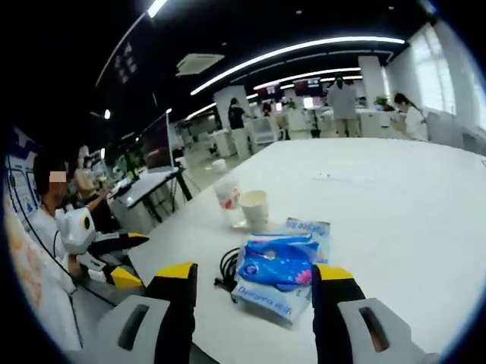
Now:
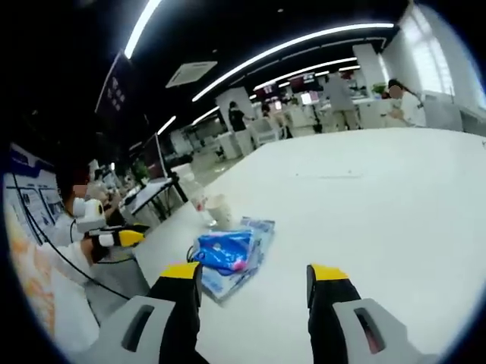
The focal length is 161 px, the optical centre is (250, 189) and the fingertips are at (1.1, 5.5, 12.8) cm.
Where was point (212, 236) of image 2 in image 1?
[262, 242]
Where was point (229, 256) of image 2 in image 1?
[289, 266]
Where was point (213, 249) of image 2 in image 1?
[265, 259]
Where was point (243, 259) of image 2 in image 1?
[309, 269]
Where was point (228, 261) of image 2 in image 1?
[289, 272]
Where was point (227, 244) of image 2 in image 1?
[284, 251]
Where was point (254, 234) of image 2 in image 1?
[311, 238]
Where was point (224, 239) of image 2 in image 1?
[280, 245]
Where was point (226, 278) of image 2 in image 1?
[290, 294]
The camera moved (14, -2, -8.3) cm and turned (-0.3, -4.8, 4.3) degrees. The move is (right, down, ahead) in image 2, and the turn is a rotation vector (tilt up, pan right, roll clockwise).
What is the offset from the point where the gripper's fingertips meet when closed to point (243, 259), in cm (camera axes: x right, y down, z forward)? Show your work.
In image 1: (309, 269)
Lens distortion: too large to triangulate
Depth by eye ≈ 30.8 cm
Right of the camera ≈ -1.3 cm
Down from the camera ≈ 14.5 cm
From the fingertips = (right, down, depth) − fingertips = (-1.3, 14.5, 30.8) − (1.1, 5.5, 12.8) = (-2.4, 9.0, 18.0) cm
If I closed now, would that point be between the fingertips? no
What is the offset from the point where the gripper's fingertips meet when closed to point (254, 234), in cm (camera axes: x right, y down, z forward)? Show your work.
In image 1: (311, 238)
Lens distortion: small
Corrected for the turn = (311, 238) rotated by (0.3, 4.8, -4.3) degrees = (331, 234)
Shift in x = 331 − 254 = 77 px
Pixels from centre = 331 − 250 = 81 px
Depth = (focal length × move right − pixels from centre × move ahead) ÷ shift = (161 × 14 − 81 × (-8.3)) ÷ 77 = (2254 − (-672.3)) ÷ 77 = 2926.3 ÷ 77 = 38.0 cm
Right of the camera ≈ 0.9 cm
Down from the camera ≈ 11.0 cm
From the fingertips = (right, down, depth) − fingertips = (0.9, 11.0, 38.0) − (1.1, 5.5, 12.8) = (-0.2, 5.5, 25.2) cm
If I closed now, would that point be between the fingertips? no
